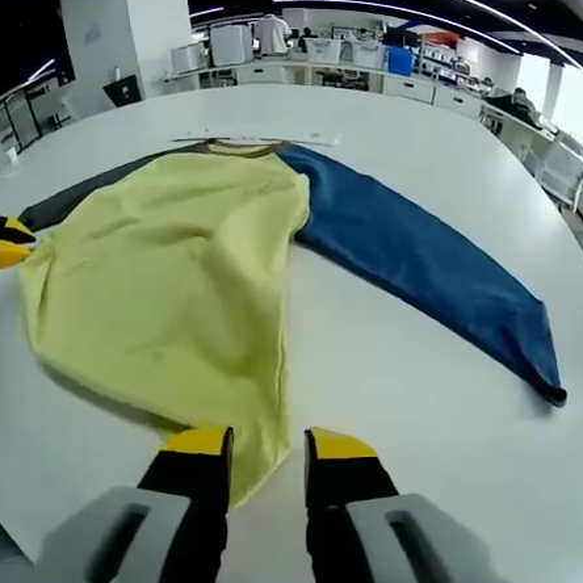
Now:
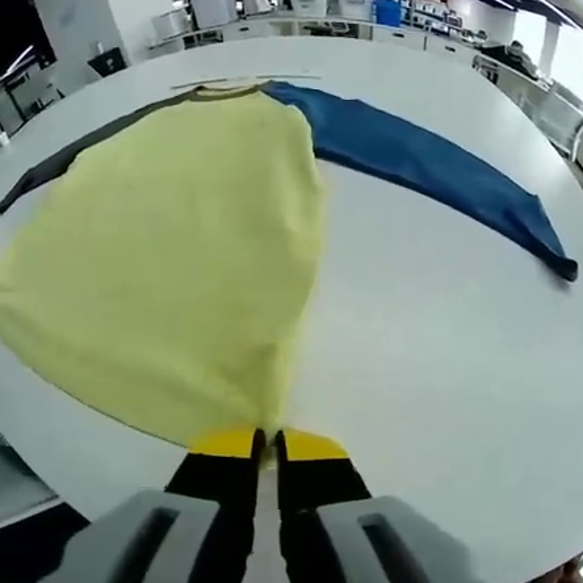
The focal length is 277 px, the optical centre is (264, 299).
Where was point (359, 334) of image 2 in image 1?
hidden
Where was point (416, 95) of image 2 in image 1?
[429, 170]
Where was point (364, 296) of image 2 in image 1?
hidden
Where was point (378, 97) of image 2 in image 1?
[389, 176]
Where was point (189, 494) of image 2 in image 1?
on the gripper
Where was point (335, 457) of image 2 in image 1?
on the gripper
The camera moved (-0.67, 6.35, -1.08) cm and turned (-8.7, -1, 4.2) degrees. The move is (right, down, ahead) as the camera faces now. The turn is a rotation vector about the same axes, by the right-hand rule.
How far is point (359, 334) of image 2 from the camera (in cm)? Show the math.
Same point in image 1: hidden, so can't triangulate
Estimated depth ≈ 13.2 cm
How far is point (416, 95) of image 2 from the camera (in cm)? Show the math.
Same point in image 1: (429, 170)
Lens distortion: too large to triangulate
Estimated depth ≈ 28.1 cm
